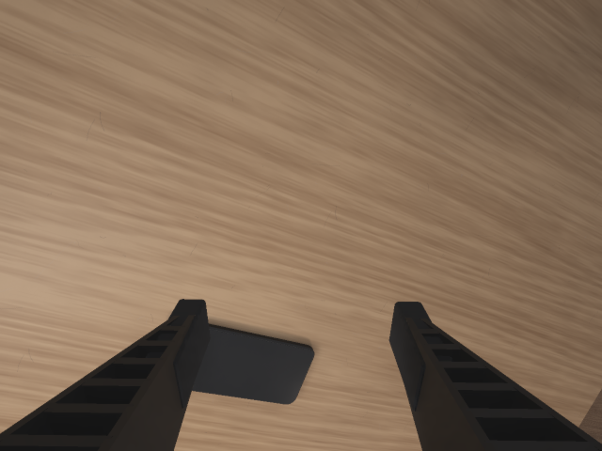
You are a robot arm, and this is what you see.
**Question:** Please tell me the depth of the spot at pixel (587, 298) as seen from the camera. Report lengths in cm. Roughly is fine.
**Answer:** roughly 45 centimeters

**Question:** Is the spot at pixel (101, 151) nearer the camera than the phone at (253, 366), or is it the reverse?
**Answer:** the spot at pixel (101, 151)

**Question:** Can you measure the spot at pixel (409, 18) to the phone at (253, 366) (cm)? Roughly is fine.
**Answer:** roughly 38 centimeters

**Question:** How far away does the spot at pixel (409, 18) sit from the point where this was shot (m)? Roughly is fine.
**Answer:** roughly 0.29 meters

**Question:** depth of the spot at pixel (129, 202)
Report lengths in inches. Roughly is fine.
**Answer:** roughly 11 inches

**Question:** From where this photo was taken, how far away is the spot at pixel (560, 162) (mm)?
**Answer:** roughly 376 millimeters

